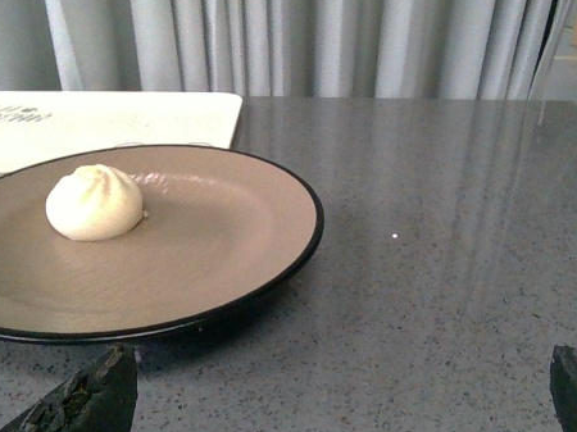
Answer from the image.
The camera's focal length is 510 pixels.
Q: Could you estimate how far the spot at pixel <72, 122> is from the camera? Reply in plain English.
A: It's 24.2 in away.
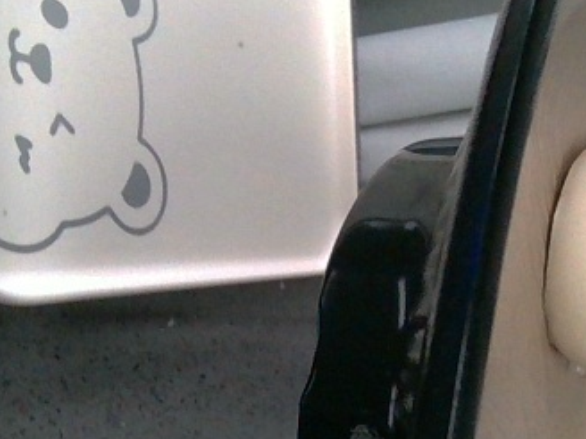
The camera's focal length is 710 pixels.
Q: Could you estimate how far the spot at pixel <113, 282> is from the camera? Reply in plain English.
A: It's 9.4 in away.
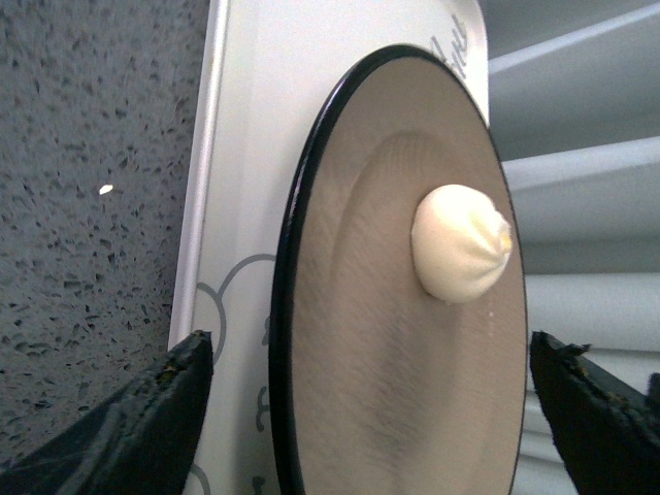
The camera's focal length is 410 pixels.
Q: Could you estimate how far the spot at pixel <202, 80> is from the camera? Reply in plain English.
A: It's 5.5 in away.
